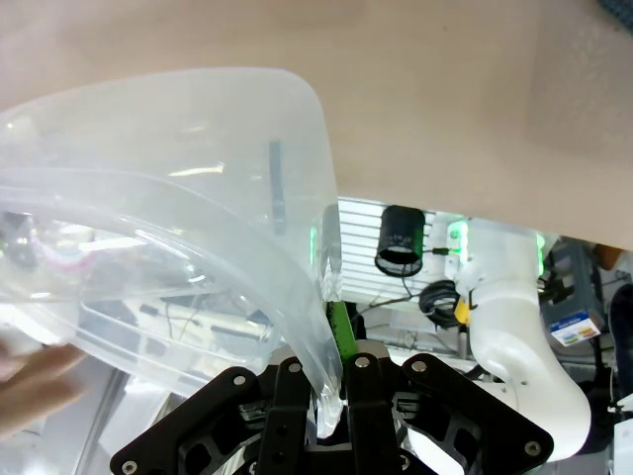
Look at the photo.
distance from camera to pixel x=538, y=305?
44.2 cm
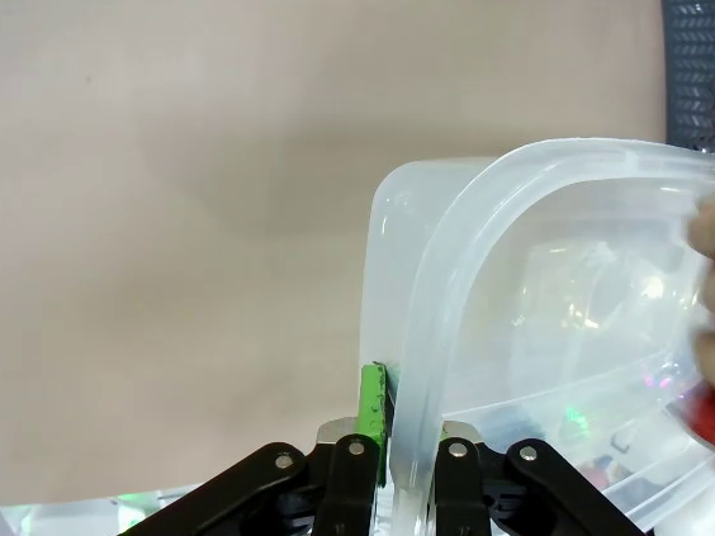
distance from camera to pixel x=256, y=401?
36.7 cm
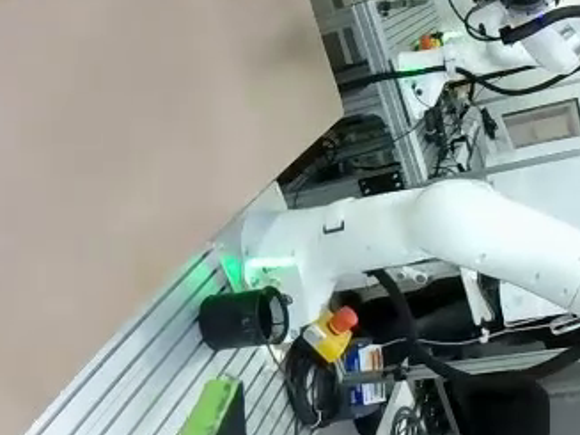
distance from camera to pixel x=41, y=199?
50.8 cm
